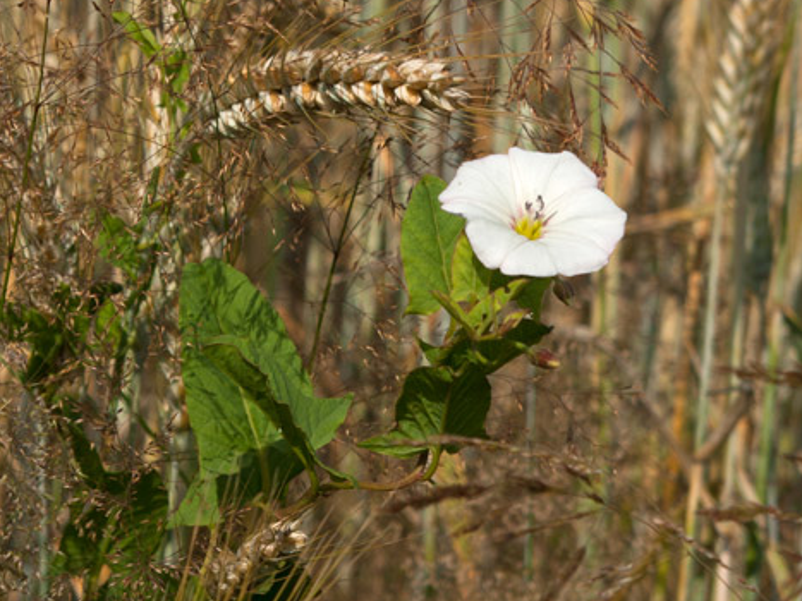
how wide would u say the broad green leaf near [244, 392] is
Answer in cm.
around 3.1 centimeters

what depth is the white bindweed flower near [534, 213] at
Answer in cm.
around 29.5 centimeters

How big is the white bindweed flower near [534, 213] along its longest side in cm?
around 3.4 centimeters

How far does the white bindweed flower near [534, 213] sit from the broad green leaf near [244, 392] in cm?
around 6.4 centimeters

